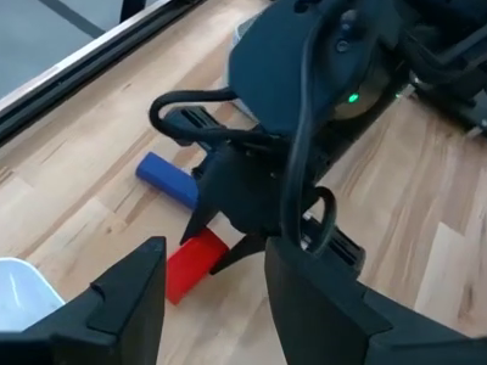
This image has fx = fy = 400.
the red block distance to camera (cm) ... 32.8
